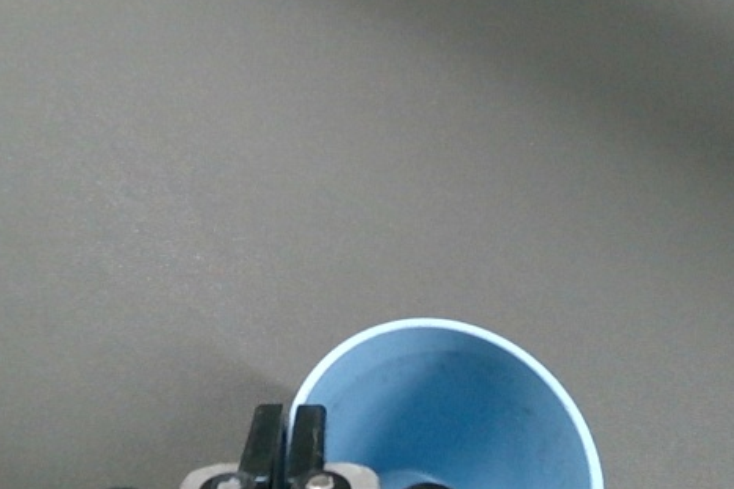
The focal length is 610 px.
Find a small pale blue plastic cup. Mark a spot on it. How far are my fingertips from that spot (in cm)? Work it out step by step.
Where the fingertips would meet: pixel (292, 468), depth ≈ 16.4 cm
Small pale blue plastic cup: pixel (431, 400), depth ≈ 19.0 cm
Ahead = object depth − fingertip depth = 19.0 − 16.4 = 2.6 cm
Right of the fingertips ≈ 4.2 cm
Down from the fingertips ≈ -1.2 cm
Total distance = √(ahead² + right² + down²) = √(2.6² + 4.2² + (-1.2)²) = 5.1 cm
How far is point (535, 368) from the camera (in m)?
0.155
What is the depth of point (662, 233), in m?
0.305
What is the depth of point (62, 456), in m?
0.264
